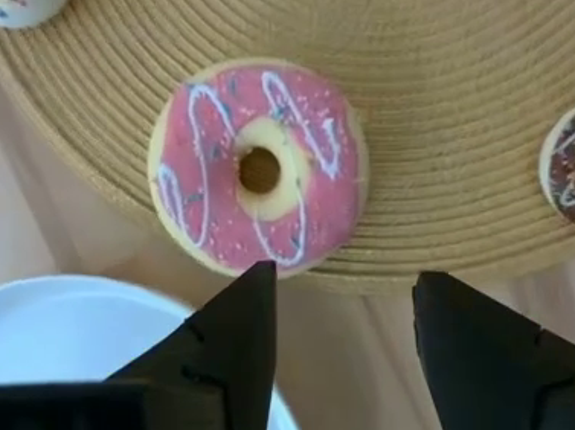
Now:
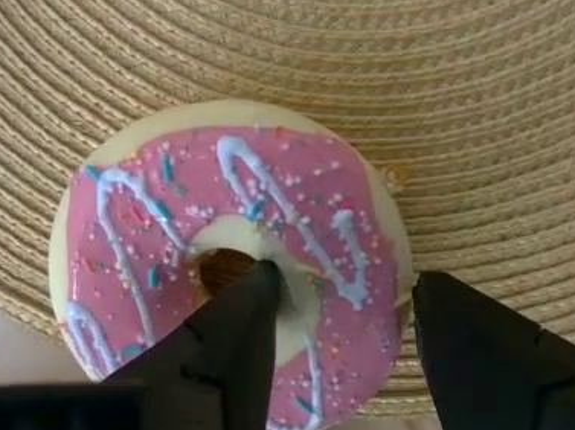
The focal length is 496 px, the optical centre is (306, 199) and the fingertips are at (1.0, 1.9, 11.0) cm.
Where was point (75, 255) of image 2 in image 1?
[170, 134]
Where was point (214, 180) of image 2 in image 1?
[258, 94]
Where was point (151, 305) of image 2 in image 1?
[209, 170]
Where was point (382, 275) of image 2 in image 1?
[348, 161]
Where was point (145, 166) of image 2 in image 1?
[220, 84]
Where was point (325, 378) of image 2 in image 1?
[309, 225]
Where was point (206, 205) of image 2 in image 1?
[251, 107]
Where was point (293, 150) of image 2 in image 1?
[304, 82]
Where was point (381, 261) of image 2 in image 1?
[349, 152]
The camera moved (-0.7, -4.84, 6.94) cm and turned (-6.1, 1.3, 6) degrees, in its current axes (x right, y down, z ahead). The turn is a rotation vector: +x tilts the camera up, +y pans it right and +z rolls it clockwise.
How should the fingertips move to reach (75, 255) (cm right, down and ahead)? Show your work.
Same point in image 1: (170, 134)
Lens distortion: small
Without the rotation = (170, 134) rotated by (6.1, -1.3, -6) degrees = (146, 94)
Parallax in y = 94 − 255 = -161 px
Pixels from centre = 94 − 199 = -105 px
Depth = (focal length × move down − pixels from centre × move ahead) ÷ parallax = (496 × (-4.84) − (-105) × 6.94) ÷ (-161) = (-2400.64 − (-728.7)) ÷ (-161) = -1671.94 ÷ (-161) = 10.4 cm
Right of the camera = (x − centre x) × depth ÷ focal length = (75 − 306) × 10.4 ÷ 496 = -4.8 cm
Down from the camera = (y − centre y) × depth ÷ focal length = (255 − 199) × 10.4 ÷ 496 = 1.2 cm
Offset = (right, down, depth) − fingertips = (-4.8, 1.2, 10.4) − (1.0, 1.9, 11.0) = (-5.8, -0.7, -0.6) cm
Between the fingers? no
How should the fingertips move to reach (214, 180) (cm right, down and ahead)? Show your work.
Same point in image 1: (258, 94)
Lens distortion: small
Without the rotation = (258, 94) rotated by (6.1, -1.3, -6) degrees = (231, 44)
Parallax in y = 44 − 180 = -136 px
Pixels from centre = 44 − 199 = -155 px
Depth = (focal length × move down − pixels from centre × move ahead) ÷ parallax = (496 × (-4.84) − (-155) × 6.94) ÷ (-136) = (-2400.64 − (-1075.7)) ÷ (-136) = -1324.94 ÷ (-136) = 9.7 cm
Right of the camera = (x − centre x) × depth ÷ focal length = (214 − 306) × 9.7 ÷ 496 = -1.8 cm
Down from the camera = (y − centre y) × depth ÷ focal length = (180 − 199) × 9.7 ÷ 496 = -0.4 cm
Offset = (right, down, depth) − fingertips = (-1.8, -0.4, 9.7) − (1.0, 1.9, 11.0) = (-2.8, -2.3, -1.3) cm
Between the fingers? no
